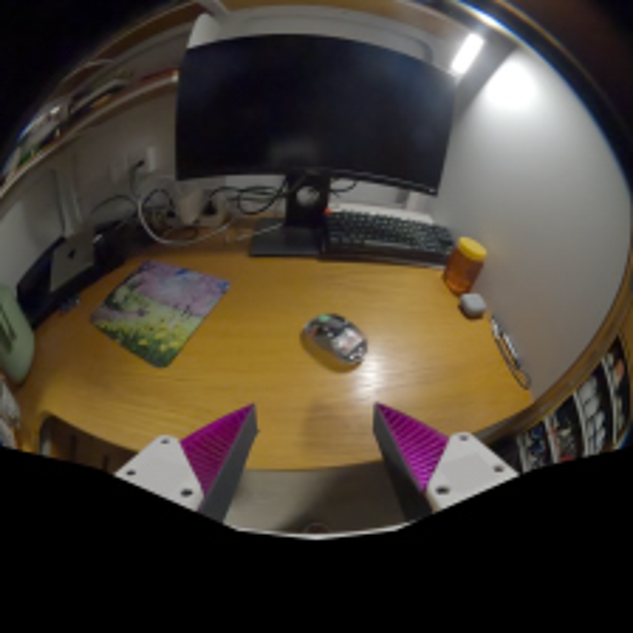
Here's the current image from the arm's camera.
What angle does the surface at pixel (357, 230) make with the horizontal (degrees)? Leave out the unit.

13

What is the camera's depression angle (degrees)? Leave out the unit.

46

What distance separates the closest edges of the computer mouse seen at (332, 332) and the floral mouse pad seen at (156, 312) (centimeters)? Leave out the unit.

16.5

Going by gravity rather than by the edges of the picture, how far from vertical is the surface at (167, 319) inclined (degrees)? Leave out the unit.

89

